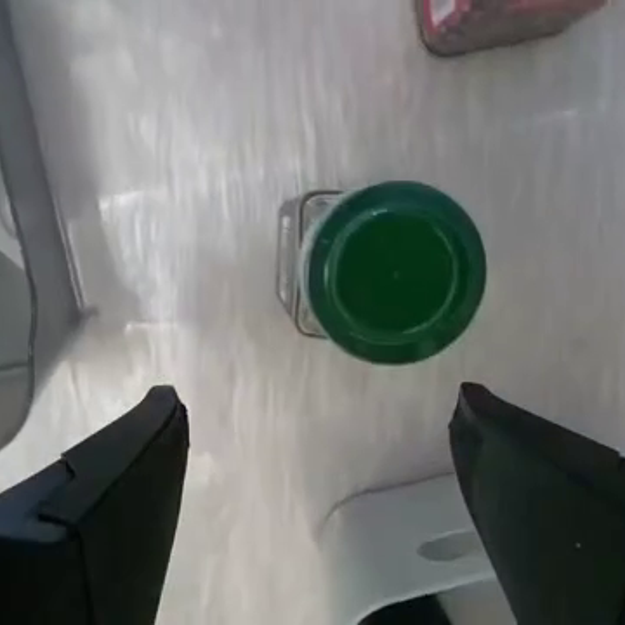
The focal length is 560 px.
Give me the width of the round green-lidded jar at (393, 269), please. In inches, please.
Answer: Approx. 1.7 in
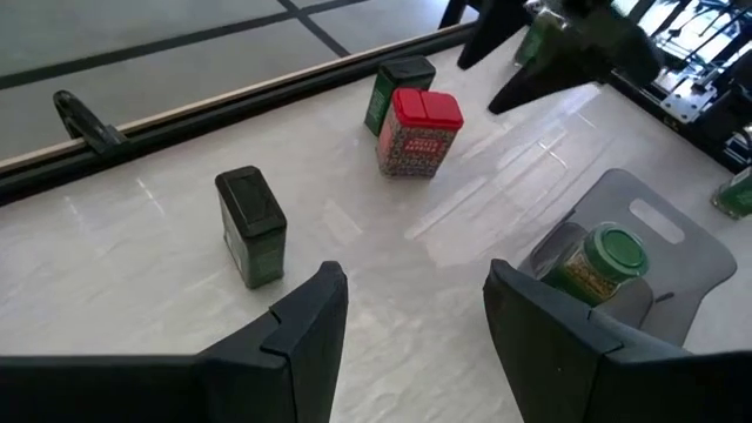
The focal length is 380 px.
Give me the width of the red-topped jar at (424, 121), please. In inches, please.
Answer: Approx. 2.8 in
